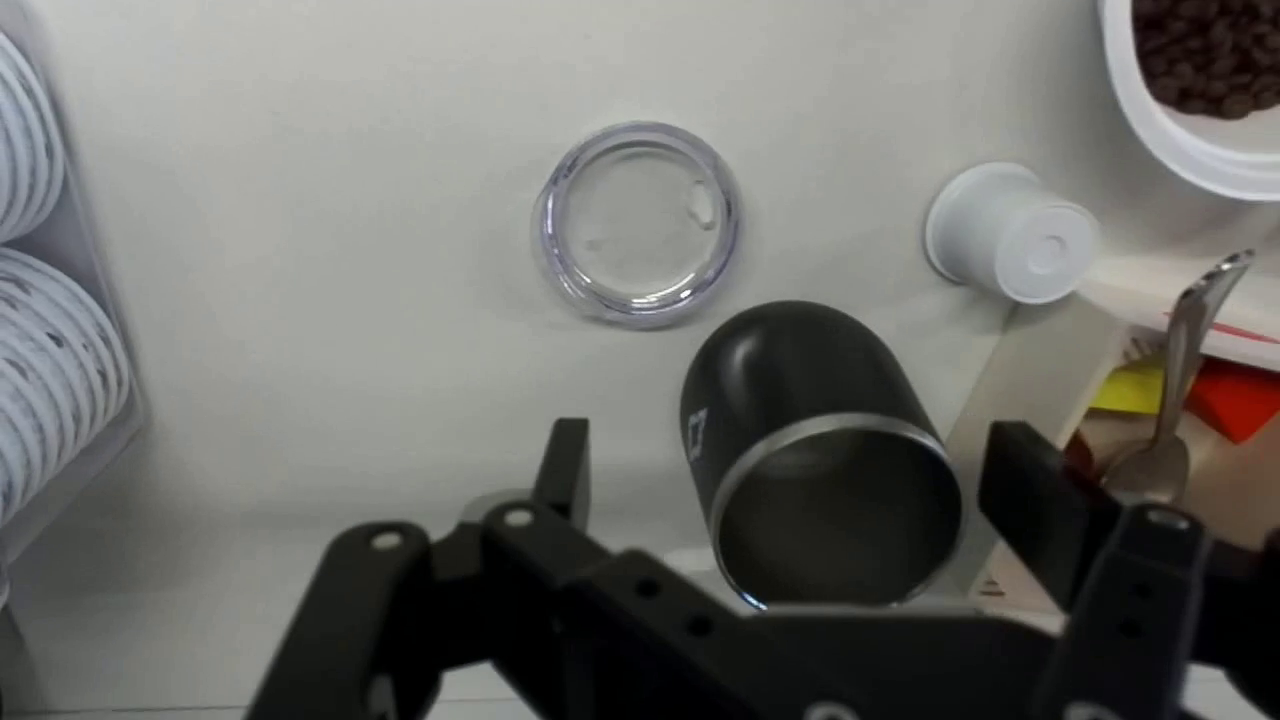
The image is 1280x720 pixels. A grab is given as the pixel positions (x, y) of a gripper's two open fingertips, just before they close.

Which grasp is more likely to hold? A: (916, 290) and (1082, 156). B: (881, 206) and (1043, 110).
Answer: A

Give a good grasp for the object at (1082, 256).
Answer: [[924, 254], [1083, 201]]

